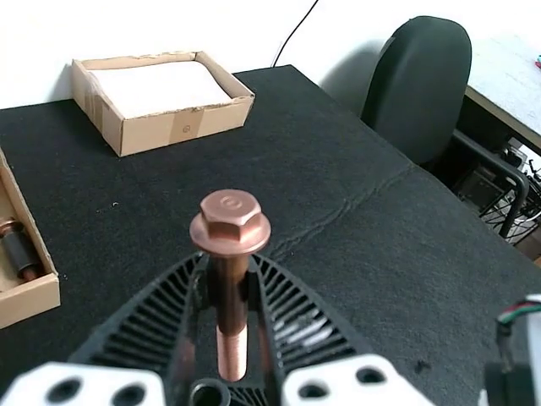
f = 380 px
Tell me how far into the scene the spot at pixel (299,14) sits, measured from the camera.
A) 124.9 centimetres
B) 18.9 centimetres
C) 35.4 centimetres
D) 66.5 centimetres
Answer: D)
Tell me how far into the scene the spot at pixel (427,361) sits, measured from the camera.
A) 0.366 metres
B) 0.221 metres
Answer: A)
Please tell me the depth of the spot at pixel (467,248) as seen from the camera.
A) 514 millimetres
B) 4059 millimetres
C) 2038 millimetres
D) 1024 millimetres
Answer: A)
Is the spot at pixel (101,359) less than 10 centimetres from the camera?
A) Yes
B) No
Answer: A)
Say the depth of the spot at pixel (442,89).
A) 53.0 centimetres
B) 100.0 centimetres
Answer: B)
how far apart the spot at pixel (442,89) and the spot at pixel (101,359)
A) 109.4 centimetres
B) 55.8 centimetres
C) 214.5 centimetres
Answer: A)
